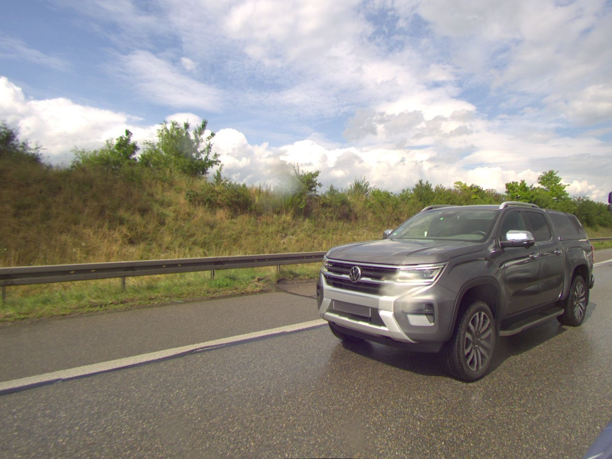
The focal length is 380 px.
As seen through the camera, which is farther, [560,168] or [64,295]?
[560,168]

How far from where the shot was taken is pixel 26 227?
1120 cm

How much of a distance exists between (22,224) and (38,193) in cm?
161

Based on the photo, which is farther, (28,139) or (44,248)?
(28,139)

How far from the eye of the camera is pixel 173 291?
321 inches

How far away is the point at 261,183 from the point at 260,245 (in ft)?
18.7

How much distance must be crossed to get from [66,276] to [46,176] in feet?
26.8

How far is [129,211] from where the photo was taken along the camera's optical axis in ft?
45.3

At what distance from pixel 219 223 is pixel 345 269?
1325cm

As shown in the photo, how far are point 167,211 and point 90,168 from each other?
4.21 m

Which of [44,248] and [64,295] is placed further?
[44,248]

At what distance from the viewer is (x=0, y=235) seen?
34.5ft

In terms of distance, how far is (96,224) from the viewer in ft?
42.1

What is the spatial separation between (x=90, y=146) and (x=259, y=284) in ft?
37.9

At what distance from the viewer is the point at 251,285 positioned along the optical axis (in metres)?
9.17

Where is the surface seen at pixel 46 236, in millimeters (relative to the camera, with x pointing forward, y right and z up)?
(11133, -7333, -194)

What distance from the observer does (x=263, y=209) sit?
1921cm

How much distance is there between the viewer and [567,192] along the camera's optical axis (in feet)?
158

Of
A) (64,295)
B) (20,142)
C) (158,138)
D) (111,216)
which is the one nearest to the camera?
(64,295)

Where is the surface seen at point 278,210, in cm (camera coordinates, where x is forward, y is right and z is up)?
(2045, -144, 98)

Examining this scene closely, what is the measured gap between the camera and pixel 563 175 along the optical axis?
49228mm

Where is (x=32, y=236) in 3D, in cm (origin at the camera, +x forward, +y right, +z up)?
(1080, -749, -19)

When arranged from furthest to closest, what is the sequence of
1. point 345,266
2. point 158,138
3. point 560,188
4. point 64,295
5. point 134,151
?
1. point 560,188
2. point 158,138
3. point 134,151
4. point 64,295
5. point 345,266
